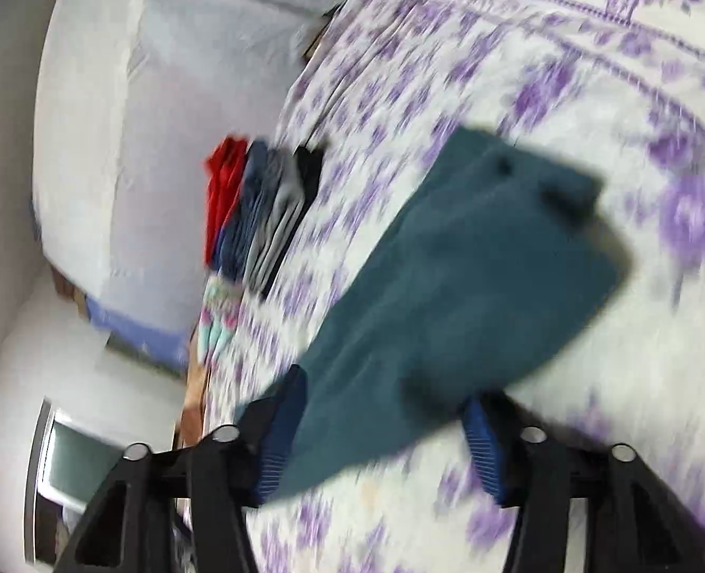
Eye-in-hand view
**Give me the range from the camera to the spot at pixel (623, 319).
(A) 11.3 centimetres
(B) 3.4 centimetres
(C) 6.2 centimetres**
C

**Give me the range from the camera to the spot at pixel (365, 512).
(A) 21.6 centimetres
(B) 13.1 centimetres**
B

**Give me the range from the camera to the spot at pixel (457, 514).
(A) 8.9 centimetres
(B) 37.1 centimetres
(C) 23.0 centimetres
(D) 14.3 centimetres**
A

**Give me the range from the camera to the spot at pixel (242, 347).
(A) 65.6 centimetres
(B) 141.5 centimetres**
A

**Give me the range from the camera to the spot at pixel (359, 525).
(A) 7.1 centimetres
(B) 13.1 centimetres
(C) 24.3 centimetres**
B

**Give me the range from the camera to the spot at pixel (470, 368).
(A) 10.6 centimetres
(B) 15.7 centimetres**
A

